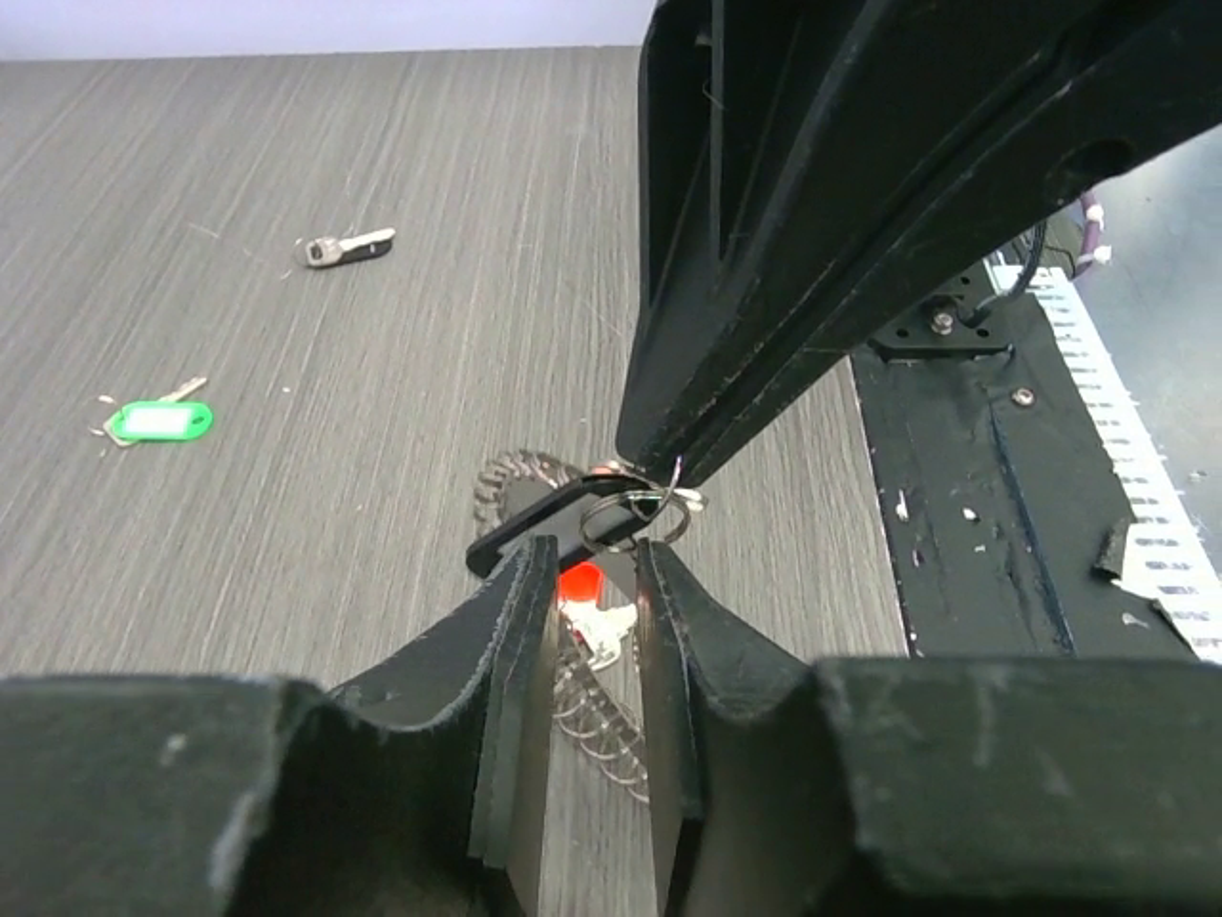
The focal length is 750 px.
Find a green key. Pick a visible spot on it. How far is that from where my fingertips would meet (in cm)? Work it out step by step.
Where the fingertips would meet: pixel (595, 554), depth ~ 14.9 cm
Green key: pixel (142, 421), depth ~ 36.6 cm
Forward = object depth - fingertip depth = 36.6 - 14.9 = 21.7 cm
Right of the fingertips ~ -22.8 cm
Down from the fingertips ~ -3.9 cm
Total distance = sqrt(forward**2 + right**2 + down**2) = sqrt(21.7**2 + (-22.8)**2 + (-3.9)**2) = 31.7 cm
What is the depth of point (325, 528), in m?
0.33
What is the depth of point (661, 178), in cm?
13.1
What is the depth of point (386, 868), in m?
0.04
